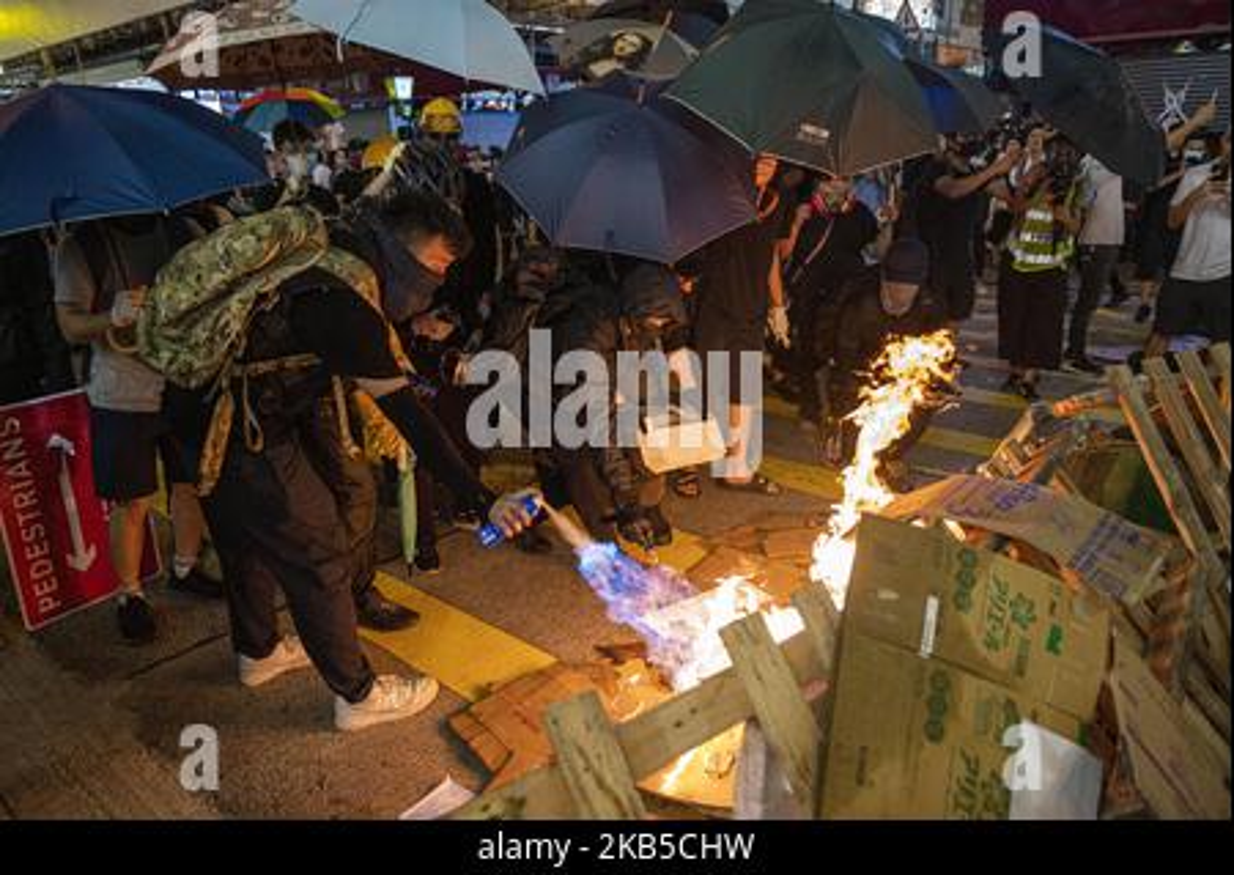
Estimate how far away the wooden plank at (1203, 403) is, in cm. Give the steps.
Endpoints: (1178, 354), (1227, 472)
True size ≈ 39.8 cm
Apparent size = sqrt((1227 - 1178)^2 + (472 - 354)^2) = 128 px
Focal length ≈ 880 px
Depth = focal length * true size / apparent size = 880 * 39.8 / 128 = 273.6 cm
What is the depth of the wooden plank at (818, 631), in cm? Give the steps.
Endpoints: (801, 586), (831, 675)
True size ≈ 26.8 cm
Apparent size = sqrt((831 - 801)^2 + (675 - 586)^2) = 94 px
Depth = focal length * true size / apparent size = 880 * 26.8 / 94 = 250.9 cm
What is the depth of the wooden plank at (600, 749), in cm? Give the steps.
Endpoints: (568, 697), (613, 819)
True size ≈ 32.1 cm
Apparent size = sqrt((613 - 568)^2 + (819 - 697)^2) = 130 px
Depth = focal length * true size / apparent size = 880 * 32.1 / 130 = 217.3 cm
